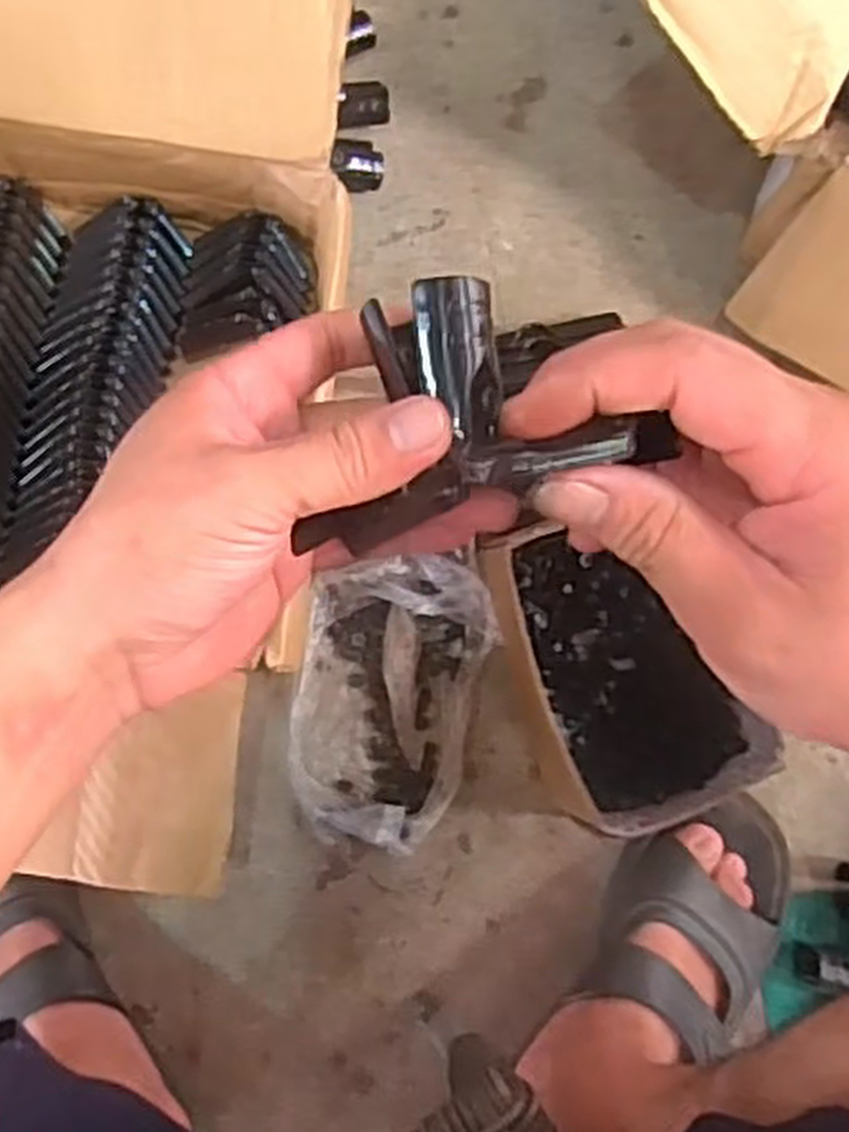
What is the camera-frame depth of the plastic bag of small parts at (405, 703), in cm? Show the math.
Edge pixels: (448, 553), (390, 853)
Real span across the line of sight ≈ 20.6 cm
Apparent span = √((448 − 390)² + (853 − 553)²) = 306 px
Focal length ≈ 1040 px
Distance from the camera = focal length × real span ÷ apparent span = 1040 × 20.6 ÷ 306 = 70.0 cm
